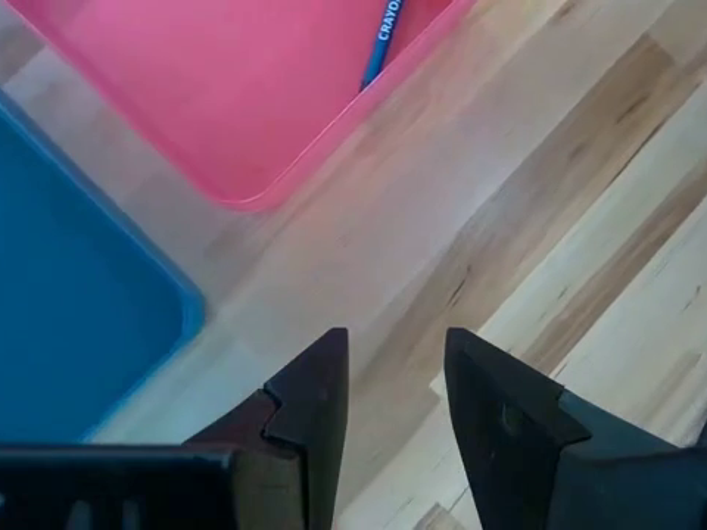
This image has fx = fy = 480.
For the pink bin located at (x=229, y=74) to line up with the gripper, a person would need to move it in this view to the right.
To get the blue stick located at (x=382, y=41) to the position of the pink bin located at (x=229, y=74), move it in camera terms 3.2 inches left, 0.6 inches down and 0.1 inches forward.
